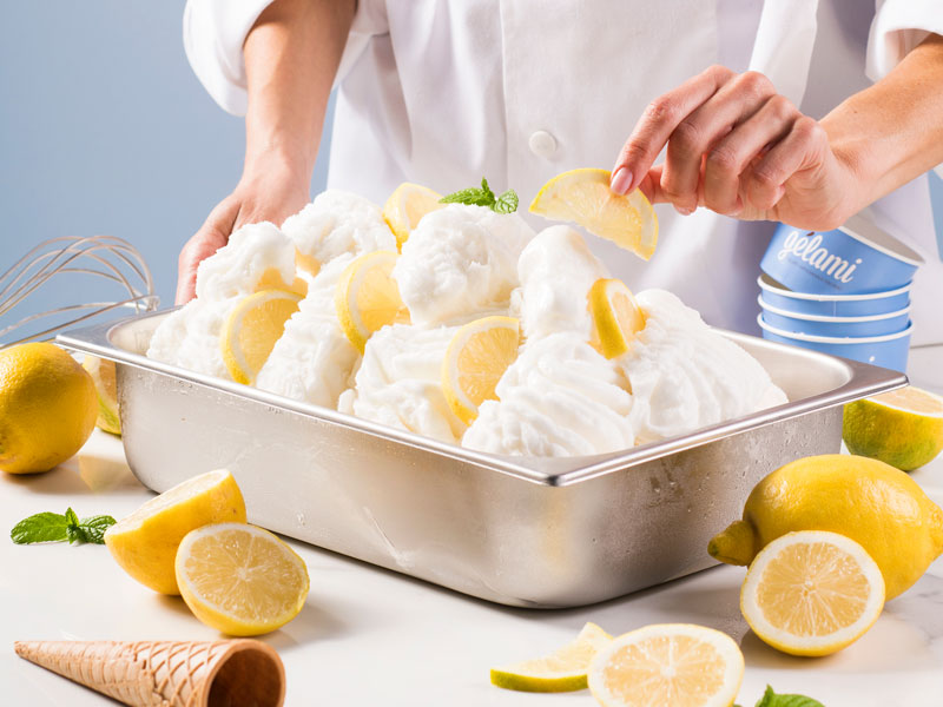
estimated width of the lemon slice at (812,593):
6.0 cm.
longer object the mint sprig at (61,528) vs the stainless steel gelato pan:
The stainless steel gelato pan.
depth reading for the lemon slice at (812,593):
72.7 cm.
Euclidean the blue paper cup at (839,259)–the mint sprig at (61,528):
48.0 cm.
